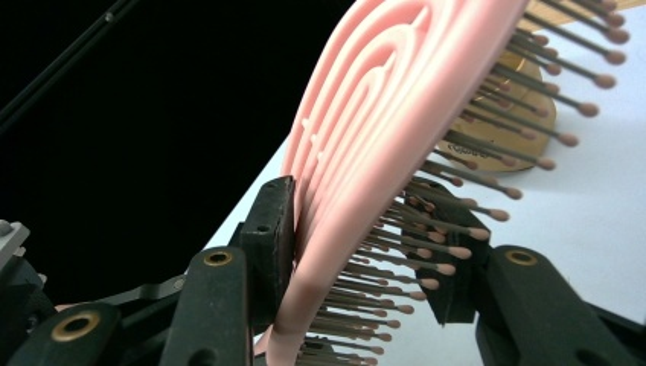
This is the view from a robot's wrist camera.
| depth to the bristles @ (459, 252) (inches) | 3 |
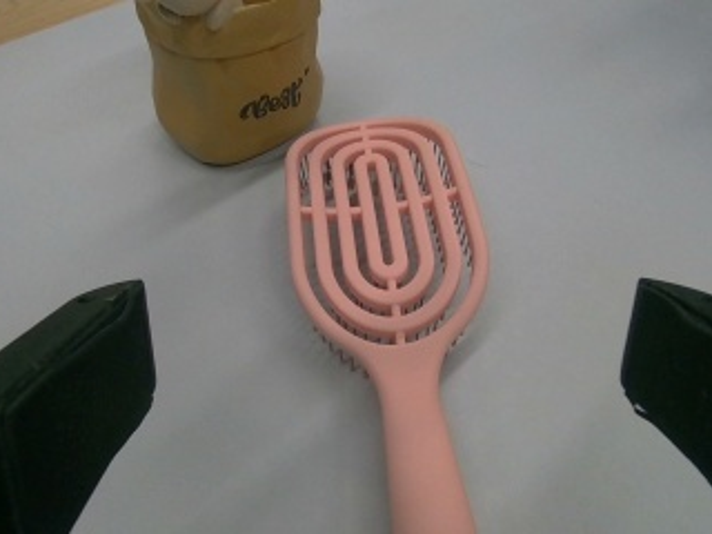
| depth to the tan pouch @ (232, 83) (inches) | 8 |
